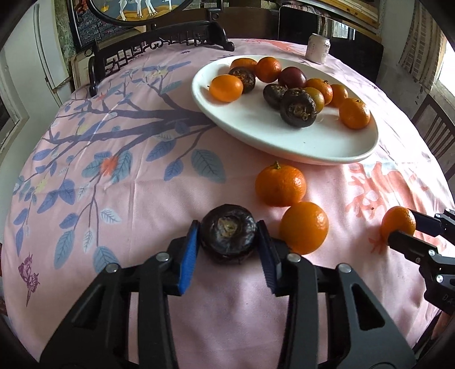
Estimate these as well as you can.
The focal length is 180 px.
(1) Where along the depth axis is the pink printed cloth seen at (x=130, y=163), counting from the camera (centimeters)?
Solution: 15.8 cm
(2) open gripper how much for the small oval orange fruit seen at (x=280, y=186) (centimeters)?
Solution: 3.8 cm
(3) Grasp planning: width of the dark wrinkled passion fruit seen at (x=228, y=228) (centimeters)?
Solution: 3.4 cm
